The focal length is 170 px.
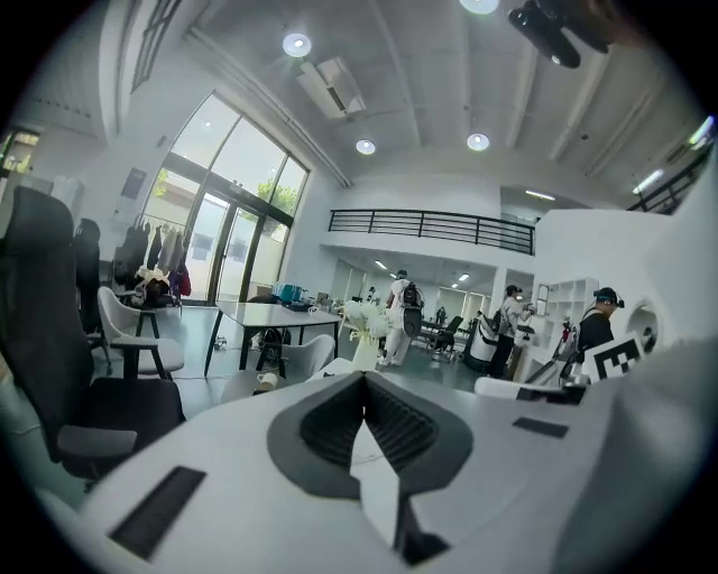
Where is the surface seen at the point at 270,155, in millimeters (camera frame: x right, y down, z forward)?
(-2354, -3538, 3530)

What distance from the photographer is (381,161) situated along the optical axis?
5.03 metres

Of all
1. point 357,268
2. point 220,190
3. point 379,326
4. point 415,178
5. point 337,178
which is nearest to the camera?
point 379,326

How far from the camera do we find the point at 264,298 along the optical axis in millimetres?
2123

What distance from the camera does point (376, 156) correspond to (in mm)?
5112

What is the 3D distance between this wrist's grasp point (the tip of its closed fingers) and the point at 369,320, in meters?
0.34

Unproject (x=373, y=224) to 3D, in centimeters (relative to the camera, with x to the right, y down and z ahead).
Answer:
(41.0, -193.9, 500.3)

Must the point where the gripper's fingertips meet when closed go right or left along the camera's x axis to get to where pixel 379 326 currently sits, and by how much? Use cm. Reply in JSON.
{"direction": "right", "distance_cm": 4.4}

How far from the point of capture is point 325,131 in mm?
4176

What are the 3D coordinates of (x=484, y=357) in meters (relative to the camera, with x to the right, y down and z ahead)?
(2.418, 1.347, 2.738)

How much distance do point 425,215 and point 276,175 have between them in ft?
14.00

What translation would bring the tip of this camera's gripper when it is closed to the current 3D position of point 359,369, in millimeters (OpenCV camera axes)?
(-8, 196, 379)

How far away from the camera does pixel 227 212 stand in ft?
9.96

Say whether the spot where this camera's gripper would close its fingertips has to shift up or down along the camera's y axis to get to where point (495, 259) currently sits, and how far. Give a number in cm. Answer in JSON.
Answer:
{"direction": "up", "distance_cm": 73.1}

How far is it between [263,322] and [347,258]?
6.00 metres

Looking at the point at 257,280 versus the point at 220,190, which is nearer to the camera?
the point at 220,190

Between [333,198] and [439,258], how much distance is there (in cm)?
415.3

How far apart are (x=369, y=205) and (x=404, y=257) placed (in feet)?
6.56

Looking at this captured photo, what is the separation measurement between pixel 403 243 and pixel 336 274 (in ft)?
10.80

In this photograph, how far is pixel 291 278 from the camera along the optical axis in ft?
15.64

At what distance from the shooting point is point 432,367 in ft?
9.48

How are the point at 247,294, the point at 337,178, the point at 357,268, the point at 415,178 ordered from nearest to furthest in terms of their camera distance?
the point at 247,294, the point at 415,178, the point at 337,178, the point at 357,268

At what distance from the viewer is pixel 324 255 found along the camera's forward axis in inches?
231.42

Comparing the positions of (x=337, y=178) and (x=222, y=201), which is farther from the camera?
(x=337, y=178)

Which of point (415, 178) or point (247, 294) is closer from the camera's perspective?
point (247, 294)

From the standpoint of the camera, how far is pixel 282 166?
3.91 m

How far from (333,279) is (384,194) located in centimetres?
361.8
